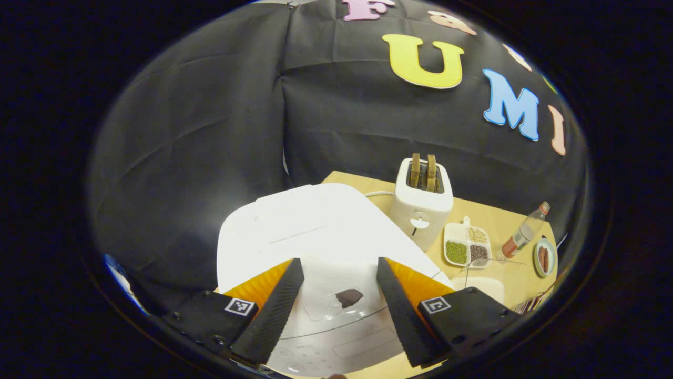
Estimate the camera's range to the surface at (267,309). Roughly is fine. 7 centimeters
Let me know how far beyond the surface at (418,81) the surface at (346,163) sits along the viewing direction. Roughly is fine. 33 centimeters
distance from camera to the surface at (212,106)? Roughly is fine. 38 centimeters
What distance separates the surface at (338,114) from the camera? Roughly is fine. 59 centimeters
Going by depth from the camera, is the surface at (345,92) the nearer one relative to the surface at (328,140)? yes
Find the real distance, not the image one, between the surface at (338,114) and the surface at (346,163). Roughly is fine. 24 centimeters
